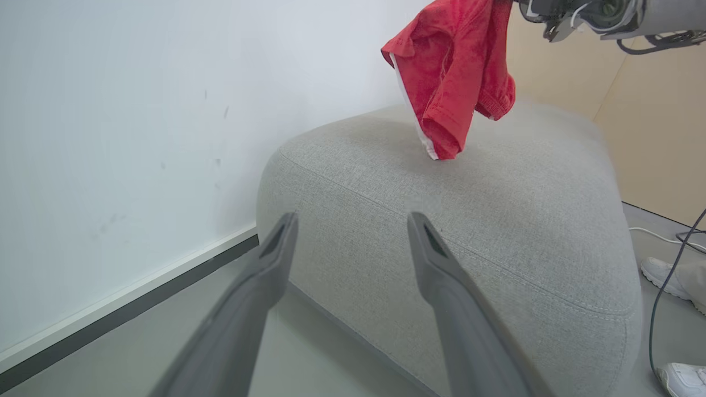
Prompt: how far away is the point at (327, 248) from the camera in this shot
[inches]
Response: 15.5 inches

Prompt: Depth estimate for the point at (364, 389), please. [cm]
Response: 44.6 centimetres

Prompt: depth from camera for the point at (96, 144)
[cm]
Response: 35.9 centimetres

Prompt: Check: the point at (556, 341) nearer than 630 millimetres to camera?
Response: yes

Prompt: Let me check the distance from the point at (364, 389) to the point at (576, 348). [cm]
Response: 32.8 centimetres

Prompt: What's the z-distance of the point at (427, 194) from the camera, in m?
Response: 0.358 metres

